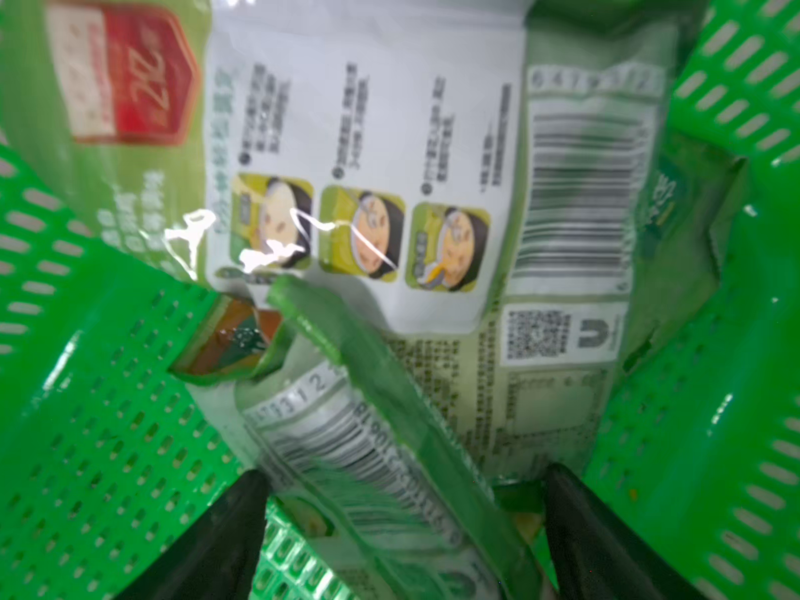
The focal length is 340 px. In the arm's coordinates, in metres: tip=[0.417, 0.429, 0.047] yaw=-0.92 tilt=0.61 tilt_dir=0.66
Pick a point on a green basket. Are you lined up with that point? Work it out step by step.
Green basket: pixel (76, 459)
Spot straight below the gripper: (403, 453)
Error right in the picture ≈ -0.126 m
Error up in the picture ≈ -0.006 m
Picture right, in the arm's axes = (cos(yaw), sin(yaw)) = (cos(-0.92), sin(-0.92)) = (0.606, -0.796)
Picture up, in the arm's axes = (-sin(yaw), cos(yaw)) = (0.796, 0.606)
Move = error right × picture right + error up × picture up = -0.126 × (0.606, -0.796) + (-0.006) × (0.796, 0.606) = (-0.081, 0.097) m
New position = tip + move = (0.417, 0.429) + (-0.081, 0.097) = (0.336, 0.526) m
Length of the move = √((-0.081)² + 0.097²) = 0.126 m
Lined up (within 0.02 m)? 0.126 ≥ 0.02, so no
